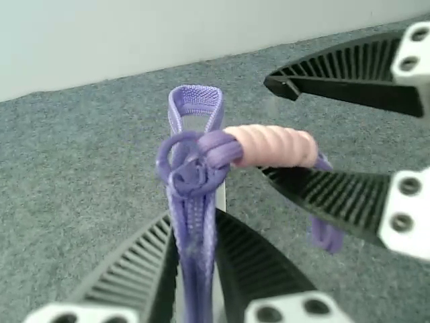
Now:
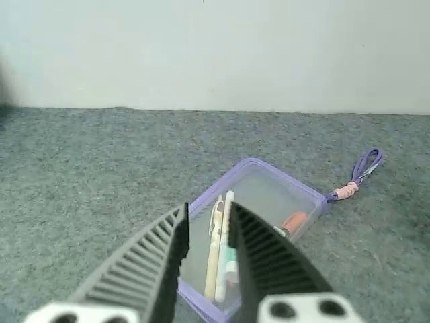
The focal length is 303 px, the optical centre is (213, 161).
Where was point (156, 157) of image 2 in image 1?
[88, 138]
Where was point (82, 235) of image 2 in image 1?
[26, 240]
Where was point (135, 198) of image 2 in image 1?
[75, 187]
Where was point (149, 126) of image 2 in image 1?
[72, 106]
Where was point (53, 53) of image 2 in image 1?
out of view
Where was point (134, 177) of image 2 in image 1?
[69, 165]
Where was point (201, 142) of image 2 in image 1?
[133, 110]
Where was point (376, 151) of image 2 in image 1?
hidden
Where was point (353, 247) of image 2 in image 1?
hidden
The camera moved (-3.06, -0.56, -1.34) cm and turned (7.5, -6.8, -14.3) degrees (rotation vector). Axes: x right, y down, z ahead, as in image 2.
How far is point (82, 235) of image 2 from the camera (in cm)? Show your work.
In image 1: (26, 240)
Lens distortion: small
With the camera's turn undone = (26, 240) rotated by (-7.5, 6.8, 14.3) degrees = (50, 233)
Shift in x = 50 - 82 = -32 px
Pixels from centre = 50 - 213 = -163 px
Depth = (focal length · move right - pixels from centre · move ahead) / shift = (303 · (-3.06) - (-163) · (-1.34)) / (-32) = (-927.18 - 218.42) / (-32) = -1145.6 / (-32) = 35.8 cm
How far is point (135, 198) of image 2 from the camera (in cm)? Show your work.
In image 1: (75, 187)
Lens distortion: small
With the camera's turn undone = (75, 187) rotated by (-7.5, 6.8, 14.3) degrees = (108, 195)
Shift in x = 108 - 135 = -27 px
Pixels from centre = 108 - 213 = -105 px
Depth = (focal length · move right - pixels from centre · move ahead) / shift = (303 · (-3.06) - (-105) · (-1.34)) / (-27) = (-927.18 - 140.7) / (-27) = -1067.88 / (-27) = 39.6 cm
